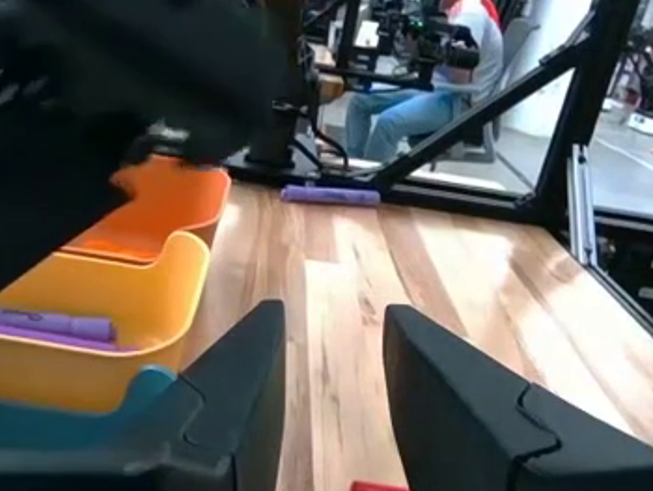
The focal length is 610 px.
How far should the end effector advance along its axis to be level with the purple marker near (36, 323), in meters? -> Around 0.228m
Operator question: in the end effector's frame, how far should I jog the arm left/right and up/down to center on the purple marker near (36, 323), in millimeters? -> Left 167mm / down 125mm
